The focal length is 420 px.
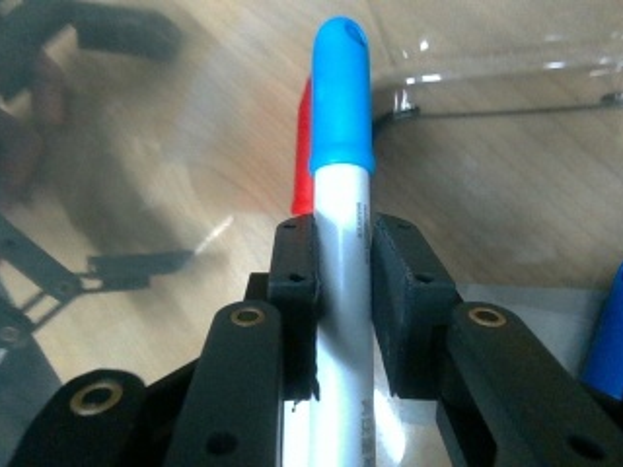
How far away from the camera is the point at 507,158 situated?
149mm

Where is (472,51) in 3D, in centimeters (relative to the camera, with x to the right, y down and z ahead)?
(5.8, -6.6, 15.4)

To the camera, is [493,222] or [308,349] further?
[493,222]

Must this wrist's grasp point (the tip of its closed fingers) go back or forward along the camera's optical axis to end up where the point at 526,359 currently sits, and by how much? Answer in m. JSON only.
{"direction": "back", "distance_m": 0.050}

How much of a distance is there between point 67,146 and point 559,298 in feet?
0.74

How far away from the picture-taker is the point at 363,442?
8.7cm

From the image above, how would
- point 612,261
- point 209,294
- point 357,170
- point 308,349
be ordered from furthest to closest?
point 209,294
point 612,261
point 357,170
point 308,349

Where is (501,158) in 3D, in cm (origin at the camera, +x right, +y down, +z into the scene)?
(6.6, -2.6, 15.0)

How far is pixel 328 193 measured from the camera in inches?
4.25

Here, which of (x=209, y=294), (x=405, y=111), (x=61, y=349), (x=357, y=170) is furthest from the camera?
(x=61, y=349)

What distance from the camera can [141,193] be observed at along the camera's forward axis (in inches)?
7.86

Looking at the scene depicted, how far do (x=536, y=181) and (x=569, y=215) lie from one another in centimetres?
1.5

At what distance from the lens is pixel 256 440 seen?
0.05 m

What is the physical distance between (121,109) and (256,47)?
0.08m

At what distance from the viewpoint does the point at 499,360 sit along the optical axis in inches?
2.45

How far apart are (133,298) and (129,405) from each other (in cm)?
15.4

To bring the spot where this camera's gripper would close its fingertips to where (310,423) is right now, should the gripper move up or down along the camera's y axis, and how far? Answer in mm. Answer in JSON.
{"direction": "down", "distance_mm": 34}

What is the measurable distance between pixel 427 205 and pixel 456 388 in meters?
0.10

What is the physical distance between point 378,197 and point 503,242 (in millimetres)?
47

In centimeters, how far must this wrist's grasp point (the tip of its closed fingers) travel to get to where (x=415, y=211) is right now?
5.8

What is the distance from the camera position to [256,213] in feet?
0.59

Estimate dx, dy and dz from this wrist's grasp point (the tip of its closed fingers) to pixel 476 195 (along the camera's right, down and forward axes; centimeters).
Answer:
(5.2, -2.0, 3.9)

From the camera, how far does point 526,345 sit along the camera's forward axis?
6.6cm

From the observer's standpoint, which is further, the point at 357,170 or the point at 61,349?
the point at 61,349

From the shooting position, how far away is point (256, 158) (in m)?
0.18

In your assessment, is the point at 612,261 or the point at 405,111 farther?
the point at 405,111

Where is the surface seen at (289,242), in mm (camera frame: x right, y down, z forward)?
(-5, 2, 94)
